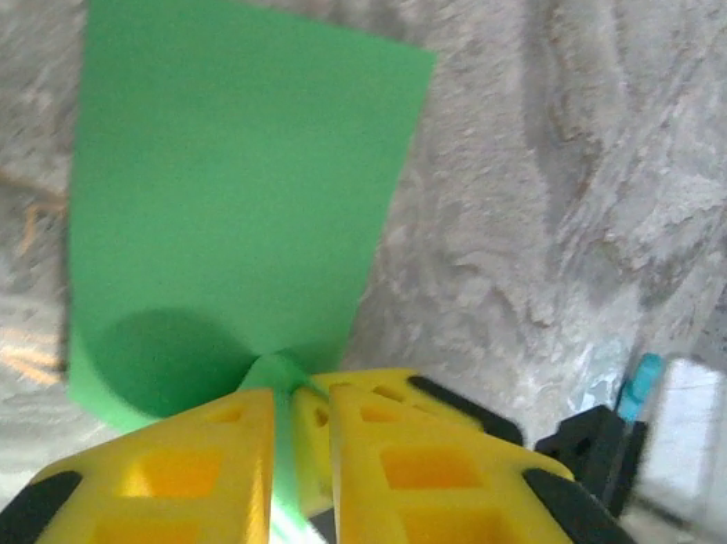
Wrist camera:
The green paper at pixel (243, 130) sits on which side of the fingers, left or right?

Left

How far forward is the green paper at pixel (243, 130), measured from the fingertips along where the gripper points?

About 66 mm

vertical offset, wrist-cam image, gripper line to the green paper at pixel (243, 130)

Up 31 mm

